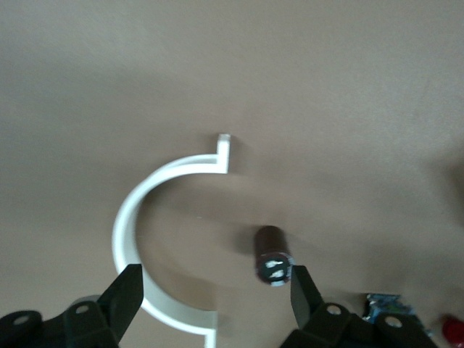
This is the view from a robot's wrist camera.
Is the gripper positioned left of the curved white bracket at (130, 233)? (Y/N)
N
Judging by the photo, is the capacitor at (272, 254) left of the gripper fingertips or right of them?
right
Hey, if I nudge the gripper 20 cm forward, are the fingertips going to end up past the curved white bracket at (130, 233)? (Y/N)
Y
